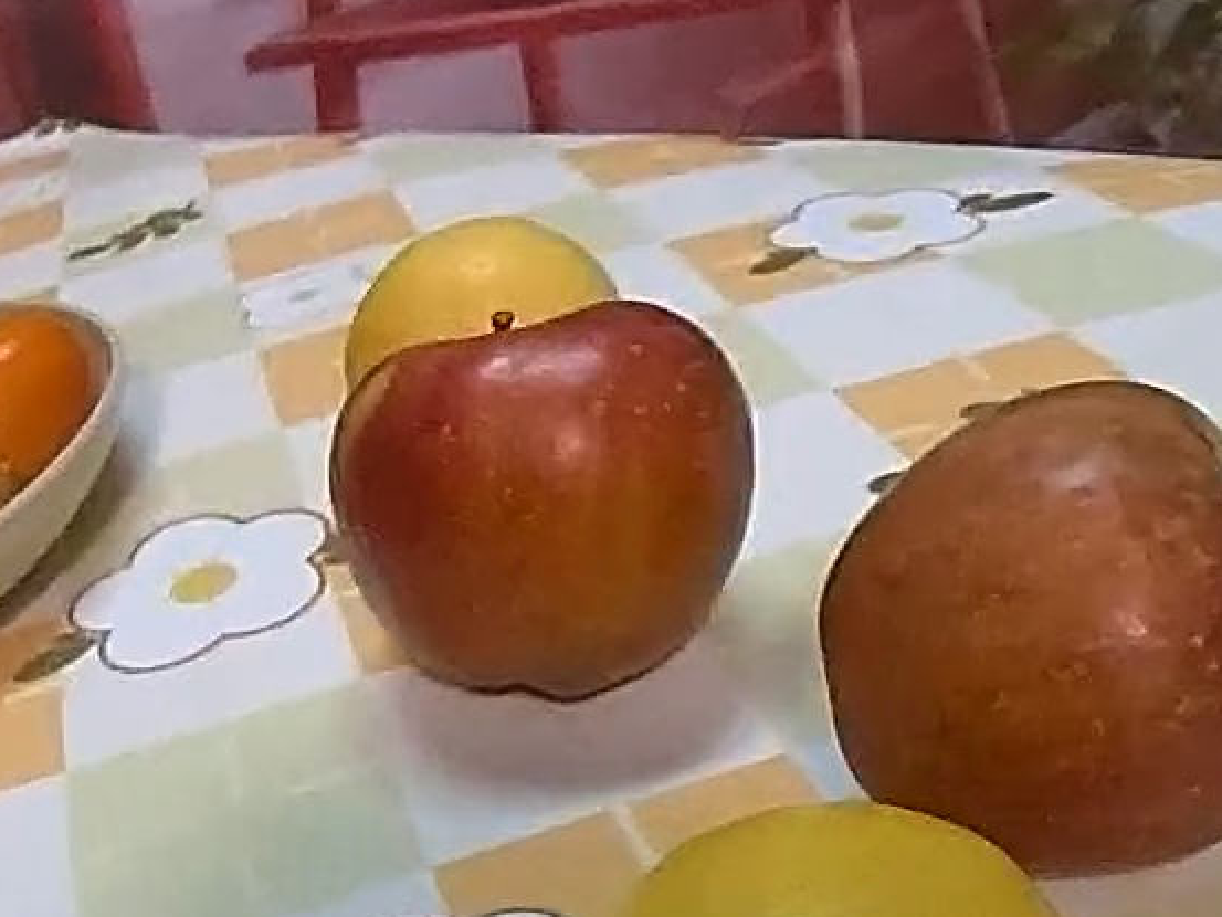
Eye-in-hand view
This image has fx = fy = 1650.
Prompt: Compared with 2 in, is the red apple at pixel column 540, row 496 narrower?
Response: No

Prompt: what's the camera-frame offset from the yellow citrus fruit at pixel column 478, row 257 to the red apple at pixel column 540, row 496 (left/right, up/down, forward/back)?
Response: Right: 0.9 in, down: 2.0 in and back: 2.3 in

